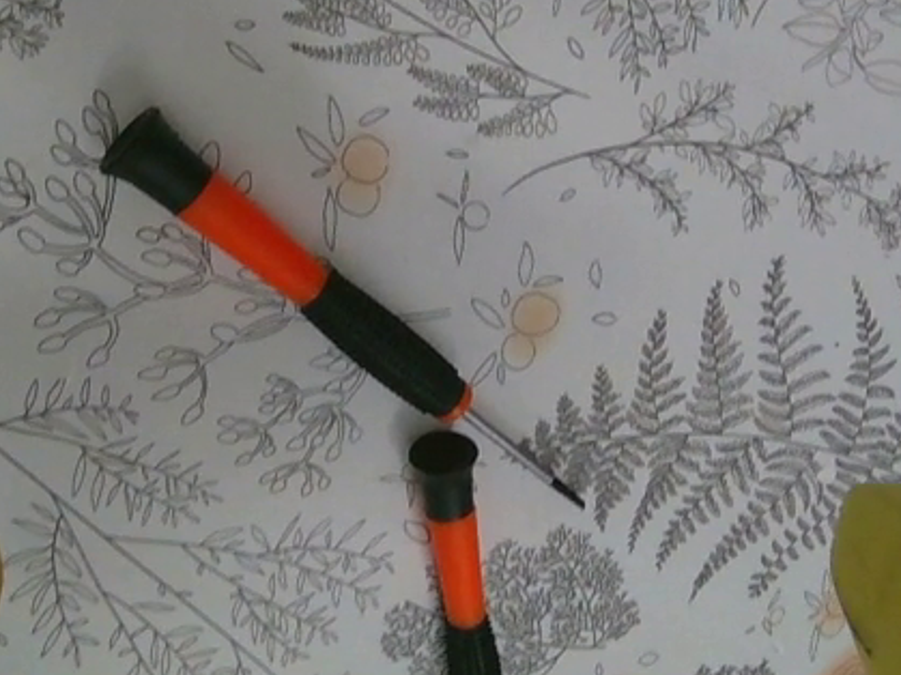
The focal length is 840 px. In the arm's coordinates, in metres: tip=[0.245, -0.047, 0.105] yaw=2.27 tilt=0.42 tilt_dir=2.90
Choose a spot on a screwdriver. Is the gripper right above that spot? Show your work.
Screwdriver: pixel (145, 155)
Spot straight below the gripper: (263, 304)
Error right in the image ≈ -0.023 m
Error up in the image ≈ 0.035 m
Image right, in the arm's axes = (cos(yaw), sin(yaw)) = (cos(2.27), sin(2.27)) = (-0.644, 0.765)
Image up, in the arm's axes = (-sin(yaw), cos(yaw)) = (-0.765, -0.644)
Move = error right · image right + error up · image up = -0.023 · (-0.644, 0.765) + 0.035 · (-0.765, -0.644) = (-0.012, -0.040) m
New position = tip + move = (0.245, -0.047) + (-0.012, -0.040) = (0.233, -0.087) m
Distance to move = √((-0.012)² + (-0.040)²) = 0.042 m
Lined up (within 0.02 m)? 0.042 ≥ 0.02, so no
